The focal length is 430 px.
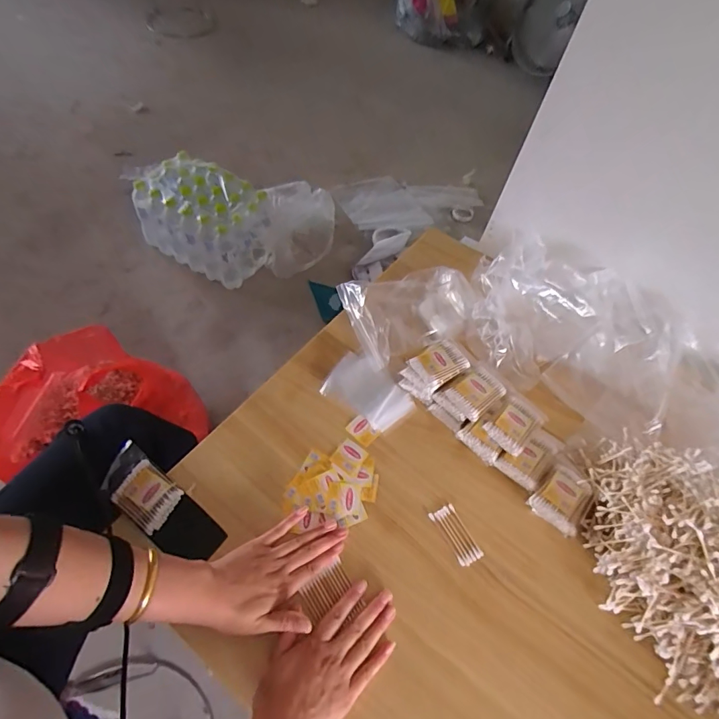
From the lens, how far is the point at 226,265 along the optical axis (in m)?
1.363

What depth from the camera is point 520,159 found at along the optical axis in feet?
2.355

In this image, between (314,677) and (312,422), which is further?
(312,422)

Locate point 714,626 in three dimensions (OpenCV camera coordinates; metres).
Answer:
(0.374, 0.281, 0.458)

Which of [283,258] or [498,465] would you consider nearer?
[498,465]

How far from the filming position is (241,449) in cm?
60.6

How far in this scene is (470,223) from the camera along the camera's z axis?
1.770 m

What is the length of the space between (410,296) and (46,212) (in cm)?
146.8

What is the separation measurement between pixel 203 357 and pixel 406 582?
878mm

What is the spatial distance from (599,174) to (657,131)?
0.285ft

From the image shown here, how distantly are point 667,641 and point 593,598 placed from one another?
80mm

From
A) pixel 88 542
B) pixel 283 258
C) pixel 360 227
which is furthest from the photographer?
pixel 360 227

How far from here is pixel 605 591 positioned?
1.769 ft

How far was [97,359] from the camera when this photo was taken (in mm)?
1022

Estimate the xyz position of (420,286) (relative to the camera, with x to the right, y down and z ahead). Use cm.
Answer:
(10.6, -12.7, 75.3)

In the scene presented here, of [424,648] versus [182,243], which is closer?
[424,648]

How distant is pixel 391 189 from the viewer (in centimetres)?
180.6

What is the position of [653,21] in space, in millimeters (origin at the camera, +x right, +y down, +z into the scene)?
(364, -419, 538)

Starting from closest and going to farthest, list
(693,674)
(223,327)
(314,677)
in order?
(314,677) < (693,674) < (223,327)

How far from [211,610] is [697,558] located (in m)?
0.520

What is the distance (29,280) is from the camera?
1.374 meters

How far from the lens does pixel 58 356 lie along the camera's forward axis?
0.980 metres

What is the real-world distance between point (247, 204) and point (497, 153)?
1.188 metres
